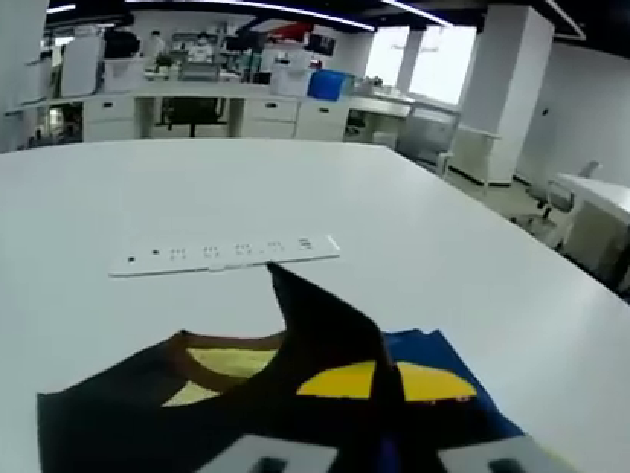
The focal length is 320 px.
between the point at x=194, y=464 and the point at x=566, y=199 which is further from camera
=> The point at x=566, y=199.
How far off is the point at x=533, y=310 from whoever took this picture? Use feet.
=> 1.1 feet.
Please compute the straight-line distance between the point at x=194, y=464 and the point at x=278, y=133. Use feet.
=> 7.5 feet.
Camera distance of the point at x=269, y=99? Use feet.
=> 7.0 feet.
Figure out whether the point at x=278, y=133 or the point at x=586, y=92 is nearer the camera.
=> The point at x=278, y=133.
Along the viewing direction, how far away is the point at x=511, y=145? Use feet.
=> 12.4 feet.
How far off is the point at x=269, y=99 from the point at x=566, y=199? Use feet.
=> 8.7 feet.
